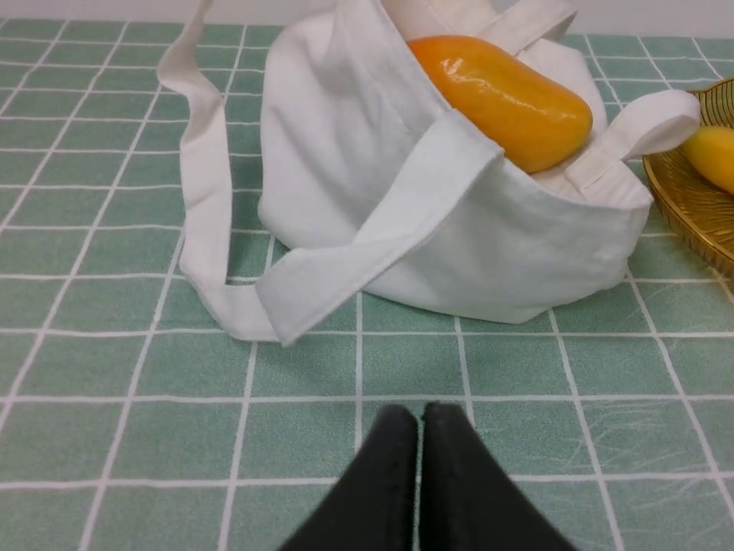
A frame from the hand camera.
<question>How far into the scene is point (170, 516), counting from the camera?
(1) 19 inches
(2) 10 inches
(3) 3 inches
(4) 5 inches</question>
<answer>2</answer>
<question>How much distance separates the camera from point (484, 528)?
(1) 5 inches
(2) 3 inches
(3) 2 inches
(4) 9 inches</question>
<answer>2</answer>
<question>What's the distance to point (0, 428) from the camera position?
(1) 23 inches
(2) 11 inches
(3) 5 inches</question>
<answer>2</answer>
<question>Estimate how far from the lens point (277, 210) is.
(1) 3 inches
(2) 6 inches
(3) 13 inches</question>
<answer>3</answer>
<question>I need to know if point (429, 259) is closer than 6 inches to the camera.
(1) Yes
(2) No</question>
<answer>2</answer>
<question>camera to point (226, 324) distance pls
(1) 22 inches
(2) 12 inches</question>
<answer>2</answer>
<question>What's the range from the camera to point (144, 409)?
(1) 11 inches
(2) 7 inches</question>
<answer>1</answer>
